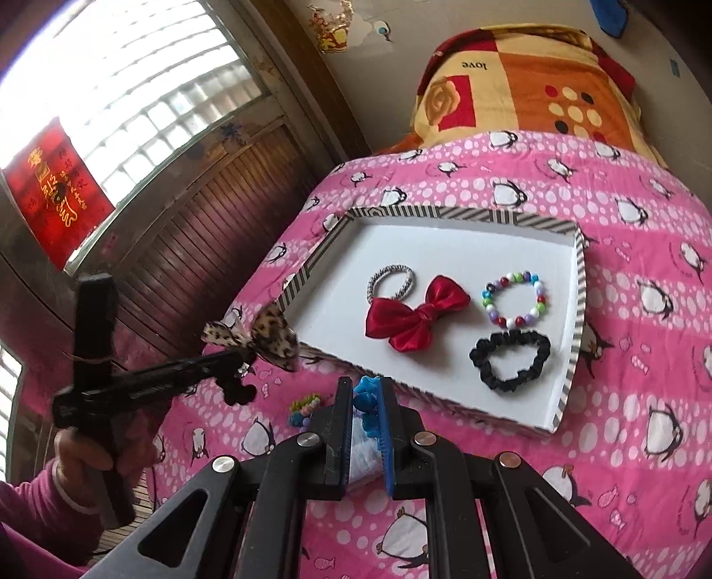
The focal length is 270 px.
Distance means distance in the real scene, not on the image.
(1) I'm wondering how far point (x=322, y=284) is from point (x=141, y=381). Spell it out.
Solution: Eleven inches.
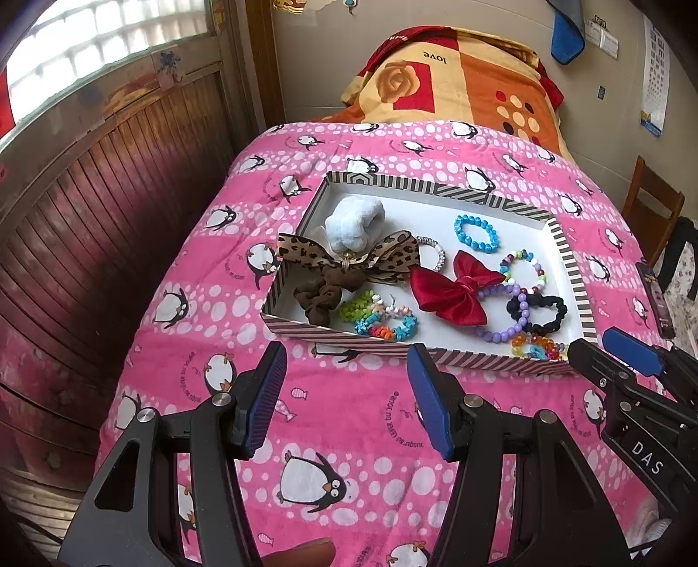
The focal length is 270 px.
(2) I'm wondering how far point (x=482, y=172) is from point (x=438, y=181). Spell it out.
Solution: Three inches.
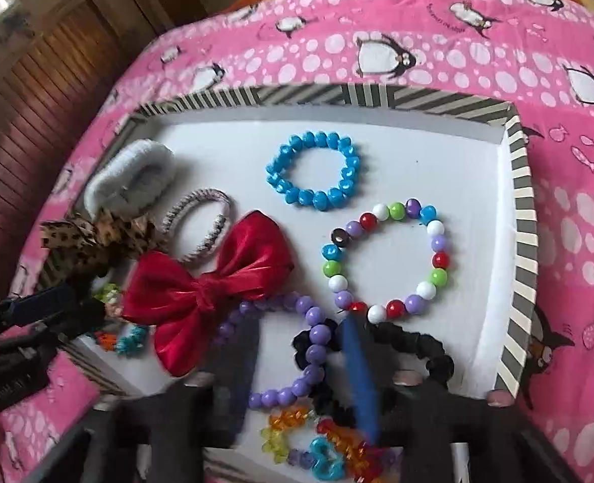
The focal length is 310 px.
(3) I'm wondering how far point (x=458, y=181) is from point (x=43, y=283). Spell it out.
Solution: Thirteen inches.
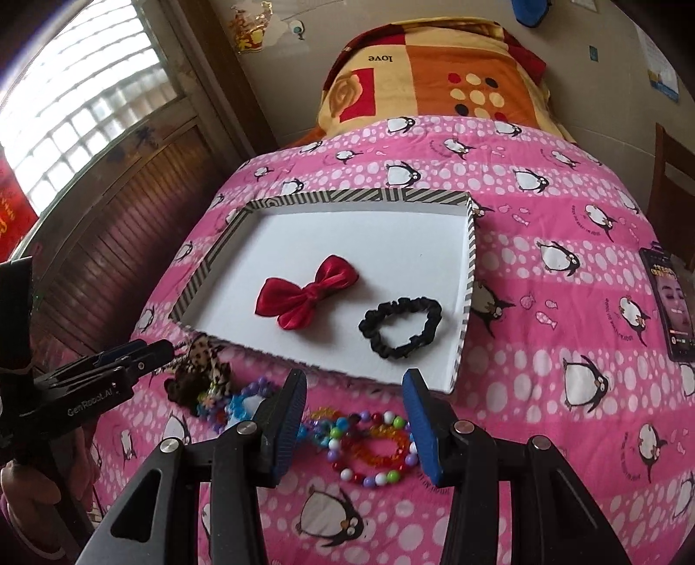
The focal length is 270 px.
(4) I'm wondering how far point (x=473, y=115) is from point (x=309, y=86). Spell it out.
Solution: Twenty inches.
